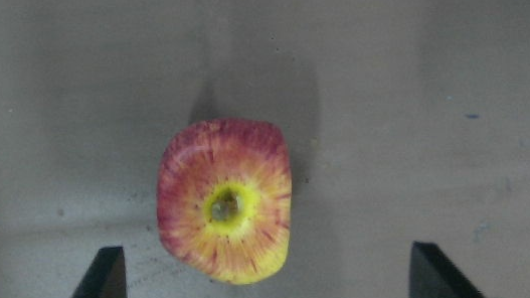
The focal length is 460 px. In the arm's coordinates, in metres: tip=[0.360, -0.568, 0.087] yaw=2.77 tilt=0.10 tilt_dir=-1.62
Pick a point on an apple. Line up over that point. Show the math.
Apple: at (224, 170)
Going straight down, the gripper lands at: (263, 241)
Error right in the picture ≈ -0.015 m
Error up in the picture ≈ 0.027 m
Picture right, in the arm's axes = (cos(yaw), sin(yaw)) = (cos(2.77), sin(2.77)) = (-0.932, 0.363)
Picture up, in the arm's axes = (-sin(yaw), cos(yaw)) = (-0.363, -0.932)
Move = error right × picture right + error up × picture up = -0.015 × (-0.932, 0.363) + 0.027 × (-0.363, -0.932) = (0.004, -0.031) m
Target = tip + move = (0.360, -0.568) + (0.004, -0.031) = (0.364, -0.599) m
Length of the move = √(0.004² + (-0.031)²) = 0.031 m
Already lined up (within 0.02 m)? 0.031 ≥ 0.02, so no
